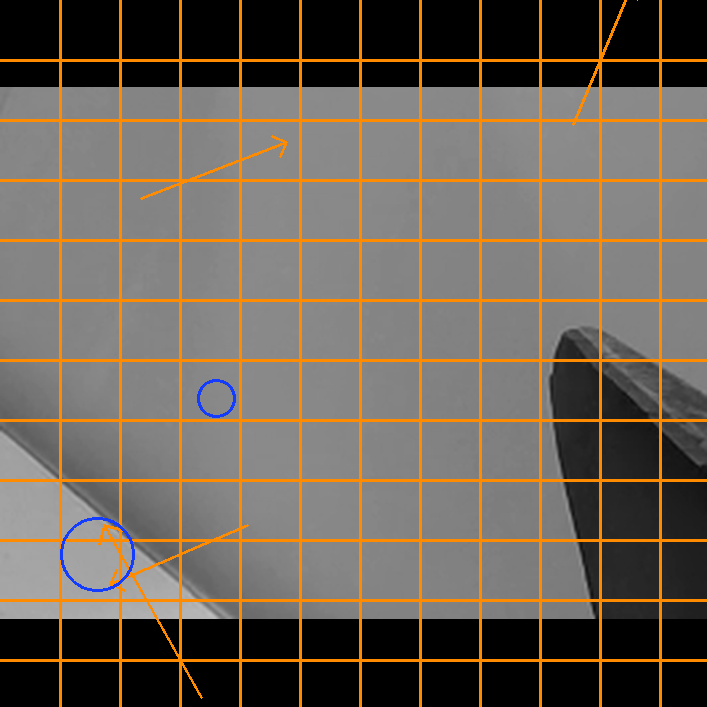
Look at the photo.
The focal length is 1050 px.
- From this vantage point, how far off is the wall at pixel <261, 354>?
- 39.0 inches.
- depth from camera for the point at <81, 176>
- 41.0 inches.
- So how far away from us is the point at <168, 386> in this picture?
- 41.0 inches.
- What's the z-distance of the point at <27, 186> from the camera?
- 42.3 inches.
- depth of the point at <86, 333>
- 42.2 inches.
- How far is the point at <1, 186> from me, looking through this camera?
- 42.9 inches.
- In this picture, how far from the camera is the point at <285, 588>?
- 40.4 inches.
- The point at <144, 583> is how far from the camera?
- 38.7 inches.
